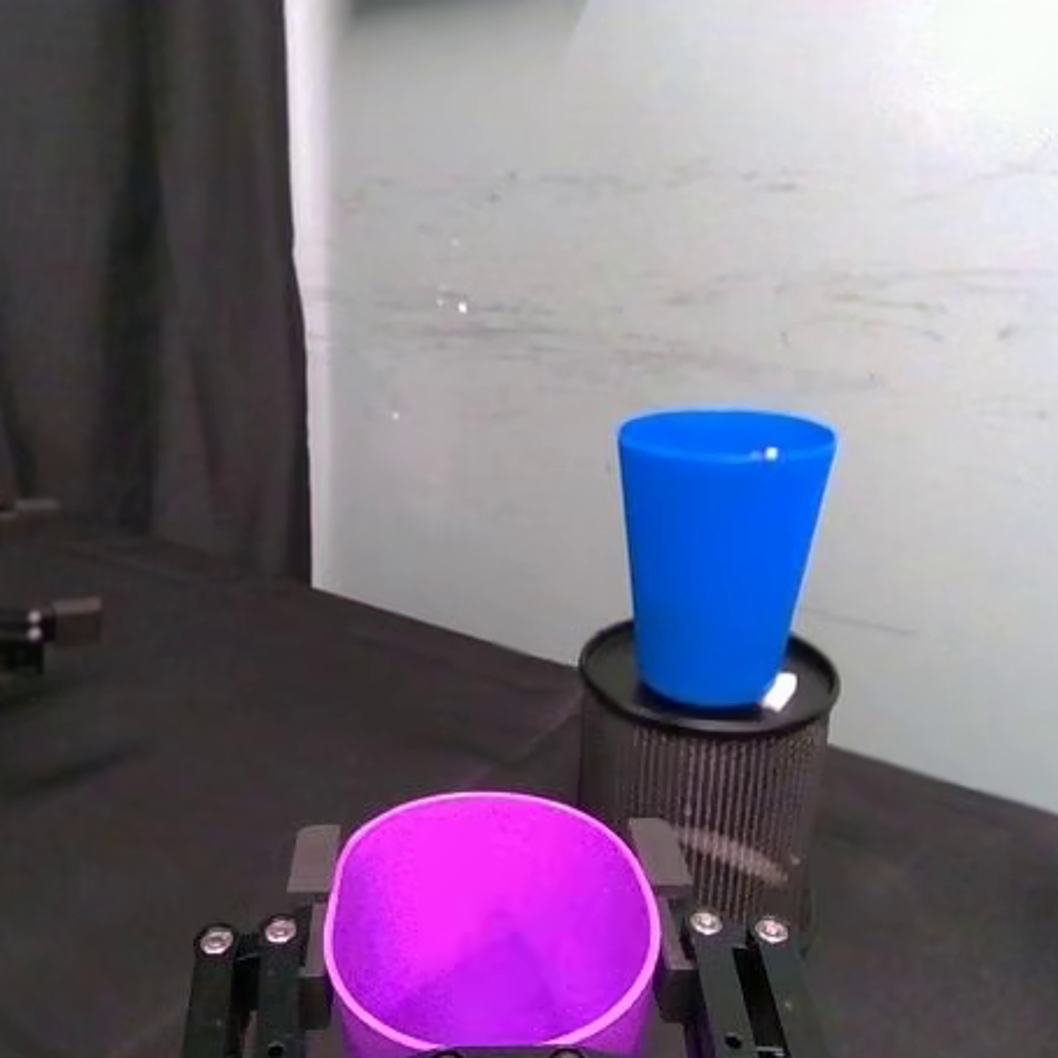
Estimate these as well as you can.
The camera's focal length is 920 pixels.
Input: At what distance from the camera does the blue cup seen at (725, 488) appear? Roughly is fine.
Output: 25 cm
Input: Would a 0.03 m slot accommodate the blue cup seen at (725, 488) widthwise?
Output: no
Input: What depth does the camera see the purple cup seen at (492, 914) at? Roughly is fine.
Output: 17 cm
